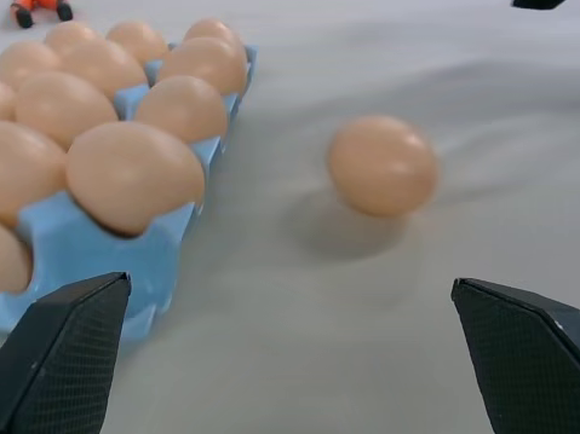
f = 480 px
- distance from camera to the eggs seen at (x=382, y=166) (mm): 167
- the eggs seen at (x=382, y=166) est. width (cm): 4.0
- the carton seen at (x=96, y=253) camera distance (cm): 14.7
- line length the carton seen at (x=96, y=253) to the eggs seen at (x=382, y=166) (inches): 3.9
